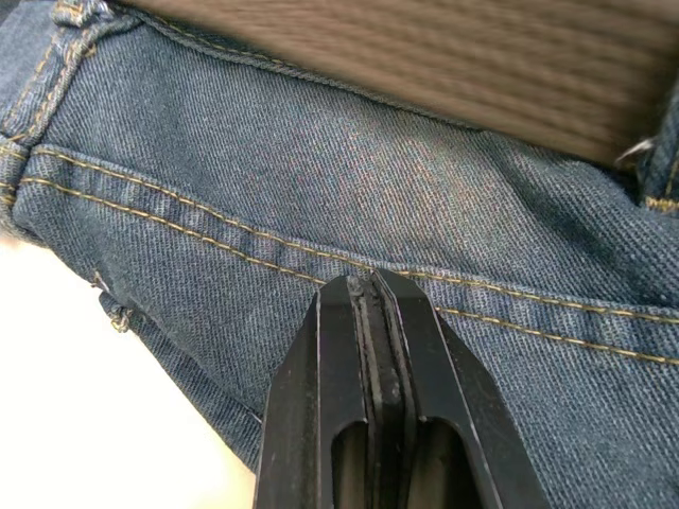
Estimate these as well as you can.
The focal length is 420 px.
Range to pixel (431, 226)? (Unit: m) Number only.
0.101
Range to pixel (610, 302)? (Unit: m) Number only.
0.086
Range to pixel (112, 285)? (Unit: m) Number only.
0.114
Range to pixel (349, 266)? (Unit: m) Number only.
0.102
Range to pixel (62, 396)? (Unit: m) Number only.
0.116
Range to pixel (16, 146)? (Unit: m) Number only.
0.116
